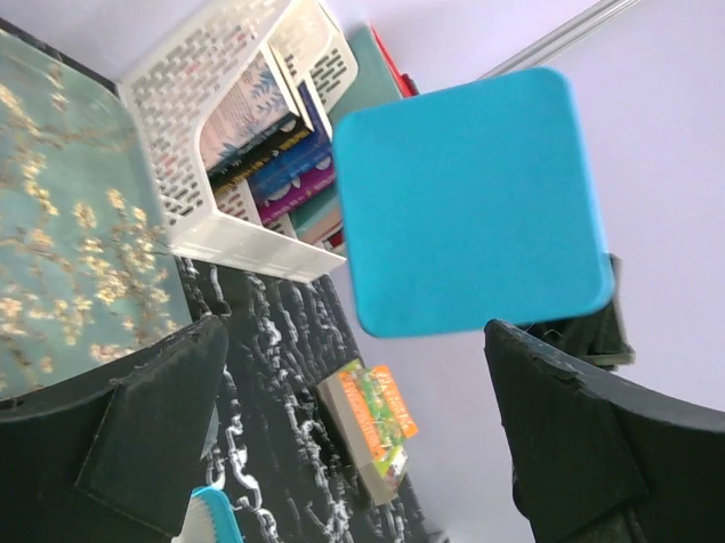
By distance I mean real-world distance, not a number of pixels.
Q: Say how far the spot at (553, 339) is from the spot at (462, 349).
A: 492 mm
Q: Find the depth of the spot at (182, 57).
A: 544 mm
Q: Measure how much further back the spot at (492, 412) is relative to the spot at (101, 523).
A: 703 mm
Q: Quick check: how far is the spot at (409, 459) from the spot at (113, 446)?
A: 821 mm
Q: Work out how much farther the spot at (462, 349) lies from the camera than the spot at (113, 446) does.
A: 735 mm
